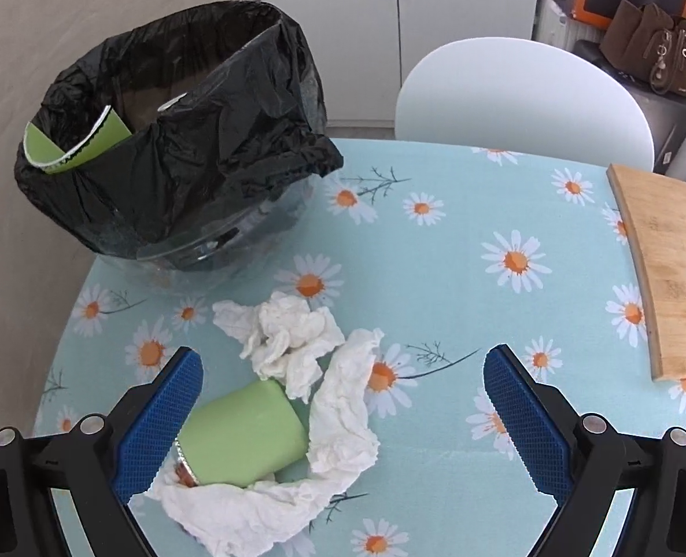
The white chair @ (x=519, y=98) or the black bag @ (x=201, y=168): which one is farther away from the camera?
white chair

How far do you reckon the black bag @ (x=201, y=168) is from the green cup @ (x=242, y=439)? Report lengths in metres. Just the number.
0.164

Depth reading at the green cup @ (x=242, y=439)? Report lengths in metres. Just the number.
0.203

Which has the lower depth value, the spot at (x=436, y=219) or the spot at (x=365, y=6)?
spot at (x=436, y=219)

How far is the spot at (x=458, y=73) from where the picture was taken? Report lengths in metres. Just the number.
0.404

